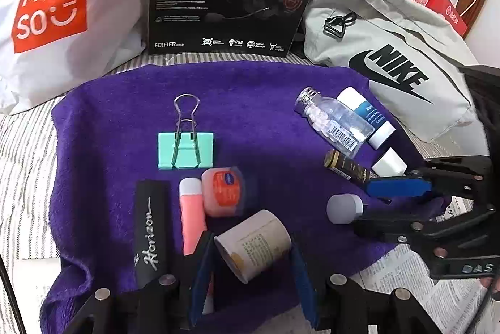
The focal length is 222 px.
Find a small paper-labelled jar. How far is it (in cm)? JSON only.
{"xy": [255, 245], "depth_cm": 10.1}
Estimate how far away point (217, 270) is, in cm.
13.1
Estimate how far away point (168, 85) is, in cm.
18.2
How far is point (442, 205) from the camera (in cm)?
17.2
